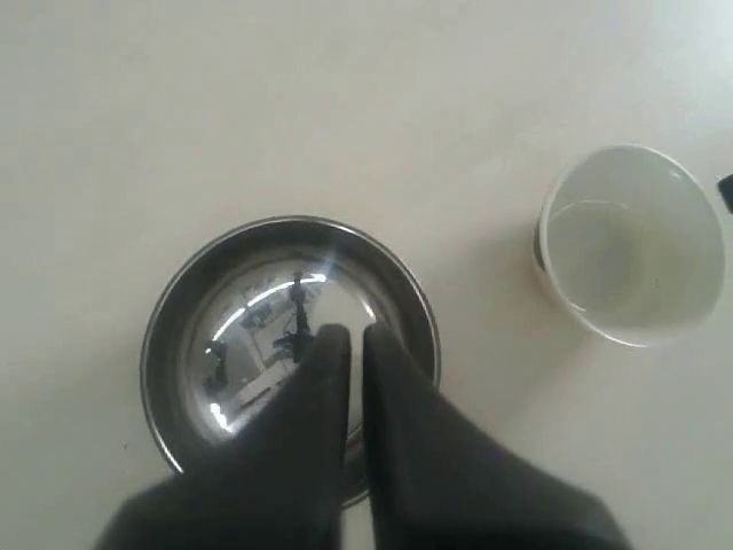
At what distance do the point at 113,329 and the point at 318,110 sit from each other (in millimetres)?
188

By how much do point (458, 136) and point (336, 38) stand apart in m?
0.110

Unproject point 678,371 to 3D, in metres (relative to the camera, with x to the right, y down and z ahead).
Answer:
(0.215, 0.083, 0.389)

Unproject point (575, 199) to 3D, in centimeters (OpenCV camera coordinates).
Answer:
(14.9, -3.5, 39.8)

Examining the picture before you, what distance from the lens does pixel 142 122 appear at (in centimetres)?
35.7

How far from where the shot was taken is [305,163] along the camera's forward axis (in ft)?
1.212

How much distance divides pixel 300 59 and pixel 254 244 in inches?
6.63

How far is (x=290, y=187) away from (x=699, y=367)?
305mm

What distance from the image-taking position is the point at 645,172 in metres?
0.372

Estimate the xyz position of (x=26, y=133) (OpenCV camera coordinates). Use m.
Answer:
(-0.203, -0.070, 0.342)

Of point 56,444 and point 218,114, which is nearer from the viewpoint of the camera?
point 56,444

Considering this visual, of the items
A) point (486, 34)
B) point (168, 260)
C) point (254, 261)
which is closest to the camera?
point (254, 261)

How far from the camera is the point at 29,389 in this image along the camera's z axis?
0.310m

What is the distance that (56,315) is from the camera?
32.1cm

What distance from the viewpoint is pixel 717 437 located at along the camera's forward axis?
384mm

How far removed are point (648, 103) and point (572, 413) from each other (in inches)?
9.56

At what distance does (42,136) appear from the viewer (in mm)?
343

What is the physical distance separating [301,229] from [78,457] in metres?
0.174

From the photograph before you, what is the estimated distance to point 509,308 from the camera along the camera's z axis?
14.78 inches

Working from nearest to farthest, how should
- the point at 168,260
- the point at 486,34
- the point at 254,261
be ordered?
1. the point at 254,261
2. the point at 168,260
3. the point at 486,34

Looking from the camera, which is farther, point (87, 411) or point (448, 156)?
point (448, 156)

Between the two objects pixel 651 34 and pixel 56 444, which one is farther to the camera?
pixel 651 34

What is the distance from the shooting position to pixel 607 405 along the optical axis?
0.373 meters
